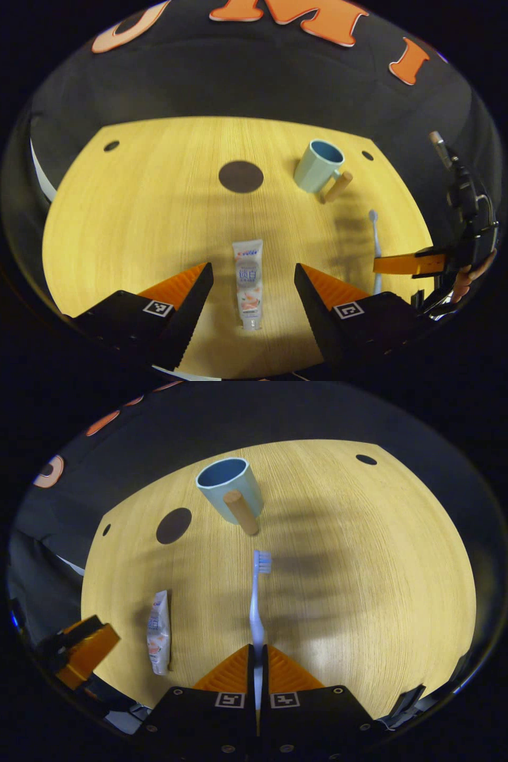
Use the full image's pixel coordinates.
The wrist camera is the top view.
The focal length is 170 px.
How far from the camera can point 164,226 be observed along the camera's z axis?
23.5 cm

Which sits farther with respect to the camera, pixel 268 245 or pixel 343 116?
pixel 343 116

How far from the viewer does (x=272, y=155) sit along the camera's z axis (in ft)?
1.246

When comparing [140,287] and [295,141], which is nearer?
[140,287]

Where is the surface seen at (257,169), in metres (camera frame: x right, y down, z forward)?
(0.007, -0.047, 0.340)

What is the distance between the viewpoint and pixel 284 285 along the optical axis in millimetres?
205

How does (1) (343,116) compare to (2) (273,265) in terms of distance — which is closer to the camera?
(2) (273,265)

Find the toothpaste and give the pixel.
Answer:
(247,283)

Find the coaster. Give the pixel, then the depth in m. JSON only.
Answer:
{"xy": [240, 176], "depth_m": 0.323}

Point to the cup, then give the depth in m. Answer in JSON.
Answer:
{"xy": [317, 165], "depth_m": 0.270}

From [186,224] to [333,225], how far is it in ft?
0.835

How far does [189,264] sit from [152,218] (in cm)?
10.6

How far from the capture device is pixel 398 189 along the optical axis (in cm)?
40.6

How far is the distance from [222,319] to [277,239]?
162mm

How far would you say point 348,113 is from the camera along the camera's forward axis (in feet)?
1.452

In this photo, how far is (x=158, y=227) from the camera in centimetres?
23.2

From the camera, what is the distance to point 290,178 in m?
0.341

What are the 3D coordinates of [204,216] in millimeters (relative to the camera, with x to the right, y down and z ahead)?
(-80, 47, 258)

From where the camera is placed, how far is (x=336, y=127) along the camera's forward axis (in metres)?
0.508

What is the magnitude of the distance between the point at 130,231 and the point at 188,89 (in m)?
0.410
